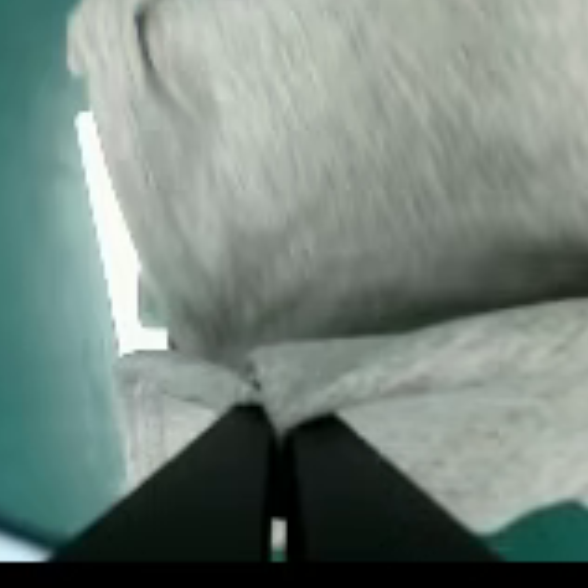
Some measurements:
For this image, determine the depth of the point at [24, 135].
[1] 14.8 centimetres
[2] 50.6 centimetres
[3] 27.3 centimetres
[3] 27.3 centimetres
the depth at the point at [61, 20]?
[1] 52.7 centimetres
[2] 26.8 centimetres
[2] 26.8 centimetres
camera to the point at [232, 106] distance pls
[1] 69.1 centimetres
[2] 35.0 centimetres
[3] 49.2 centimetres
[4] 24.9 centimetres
[4] 24.9 centimetres
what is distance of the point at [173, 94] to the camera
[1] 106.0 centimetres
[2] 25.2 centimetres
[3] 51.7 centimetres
[2] 25.2 centimetres
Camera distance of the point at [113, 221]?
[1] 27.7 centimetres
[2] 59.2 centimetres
[1] 27.7 centimetres
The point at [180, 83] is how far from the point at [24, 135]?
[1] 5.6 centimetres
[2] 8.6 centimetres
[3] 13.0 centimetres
[1] 5.6 centimetres
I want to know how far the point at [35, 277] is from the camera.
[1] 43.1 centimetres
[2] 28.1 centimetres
[2] 28.1 centimetres
